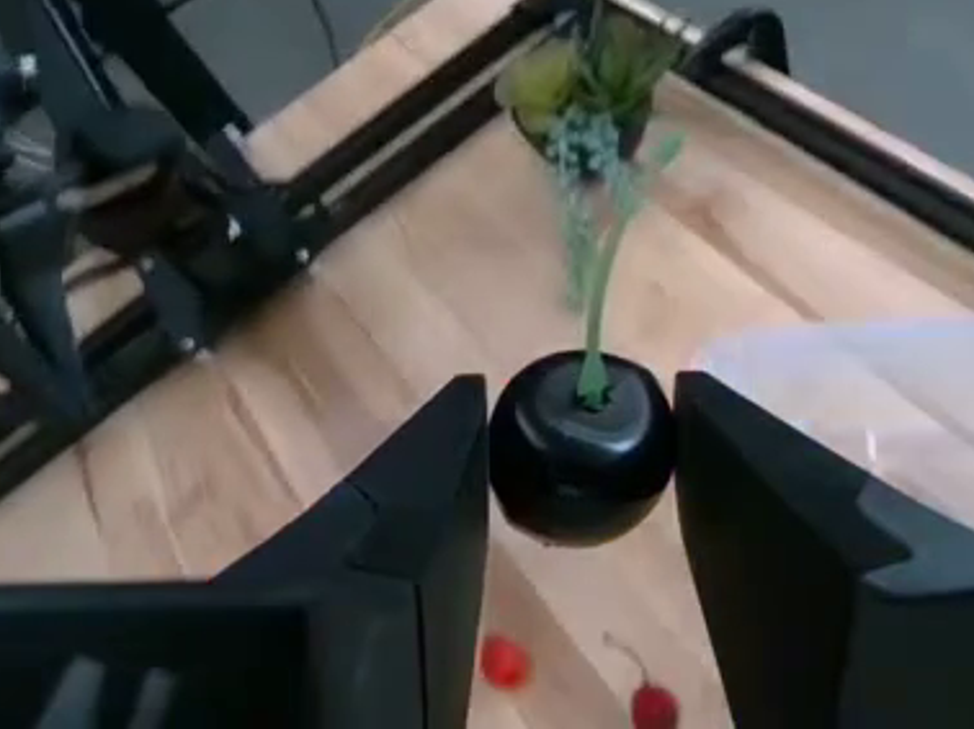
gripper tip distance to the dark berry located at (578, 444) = 0.7 centimetres
